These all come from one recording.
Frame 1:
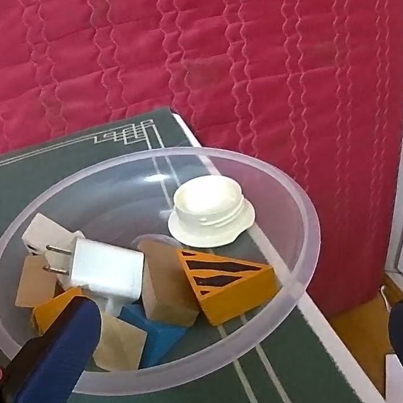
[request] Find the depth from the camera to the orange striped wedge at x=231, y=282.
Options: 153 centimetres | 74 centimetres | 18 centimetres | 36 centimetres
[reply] 18 centimetres
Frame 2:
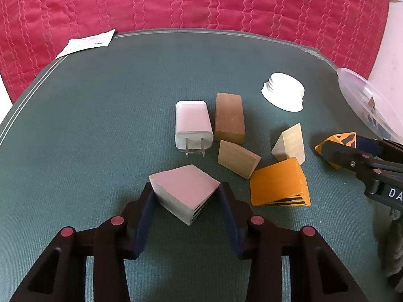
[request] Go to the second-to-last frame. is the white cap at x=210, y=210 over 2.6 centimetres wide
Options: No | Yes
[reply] Yes
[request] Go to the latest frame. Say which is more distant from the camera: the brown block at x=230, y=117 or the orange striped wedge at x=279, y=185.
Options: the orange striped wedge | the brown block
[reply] the brown block
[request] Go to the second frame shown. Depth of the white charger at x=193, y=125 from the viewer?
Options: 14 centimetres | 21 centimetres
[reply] 14 centimetres
